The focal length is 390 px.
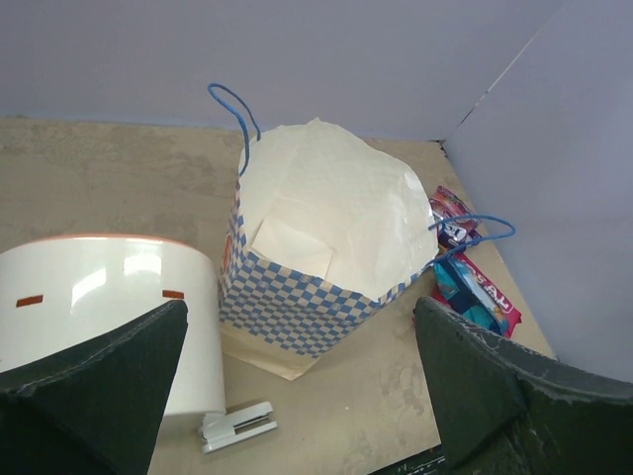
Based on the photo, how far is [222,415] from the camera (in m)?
0.406

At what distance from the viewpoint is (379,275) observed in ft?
1.920

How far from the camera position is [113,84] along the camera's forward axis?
26.89 inches

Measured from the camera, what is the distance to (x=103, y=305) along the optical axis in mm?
330

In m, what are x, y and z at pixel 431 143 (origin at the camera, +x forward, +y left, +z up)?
(1.094, -0.314, 0.276)

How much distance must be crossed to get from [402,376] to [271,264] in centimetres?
42.2

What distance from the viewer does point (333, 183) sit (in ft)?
2.052

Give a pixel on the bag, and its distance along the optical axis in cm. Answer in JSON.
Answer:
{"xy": [316, 292], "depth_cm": 40.2}

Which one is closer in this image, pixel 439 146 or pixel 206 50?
pixel 206 50

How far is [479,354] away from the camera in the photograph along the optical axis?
3.57 inches

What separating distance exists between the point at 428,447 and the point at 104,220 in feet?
2.149

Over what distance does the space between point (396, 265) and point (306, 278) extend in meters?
0.203

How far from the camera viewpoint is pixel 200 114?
0.796 meters

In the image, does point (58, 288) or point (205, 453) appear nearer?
point (58, 288)

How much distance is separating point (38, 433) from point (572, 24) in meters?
1.071

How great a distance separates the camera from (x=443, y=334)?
0.380 feet

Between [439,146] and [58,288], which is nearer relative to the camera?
[58,288]

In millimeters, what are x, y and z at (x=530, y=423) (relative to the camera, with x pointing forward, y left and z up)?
(69, -38, -33)
